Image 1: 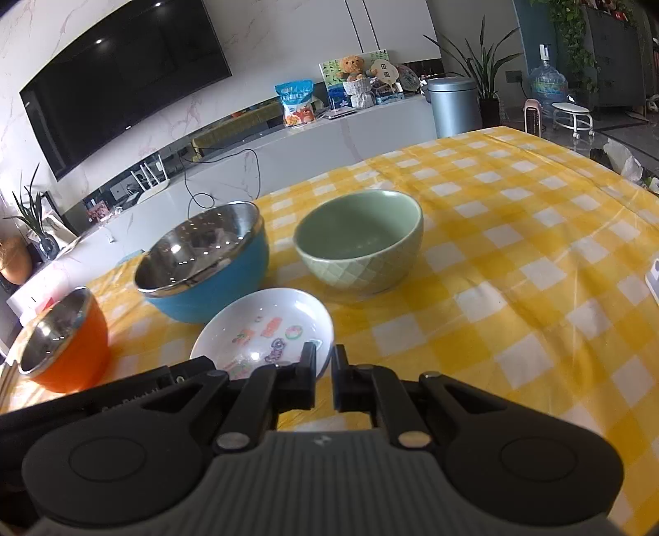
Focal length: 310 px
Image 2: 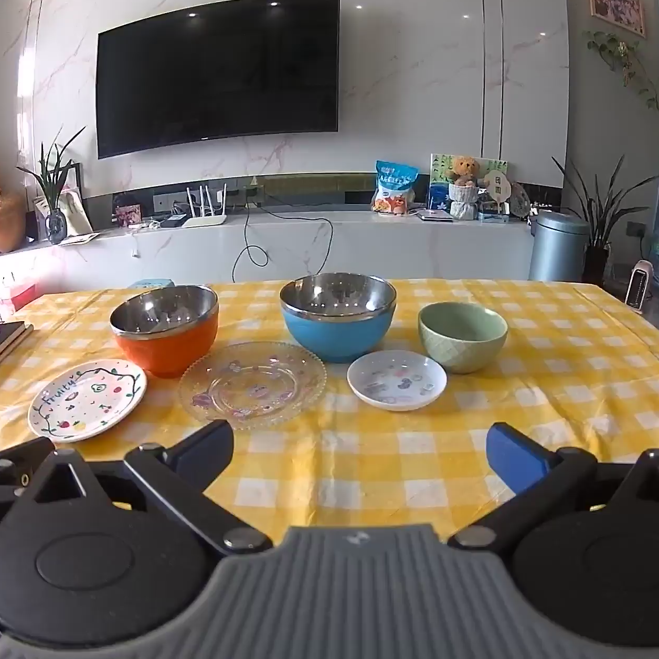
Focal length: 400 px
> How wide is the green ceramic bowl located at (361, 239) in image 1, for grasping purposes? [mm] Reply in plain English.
The estimated width of the green ceramic bowl located at (361, 239) in image 1 is 81 mm.
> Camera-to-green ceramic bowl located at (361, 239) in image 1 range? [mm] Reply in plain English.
The distance from the camera to the green ceramic bowl located at (361, 239) in image 1 is 253 mm.
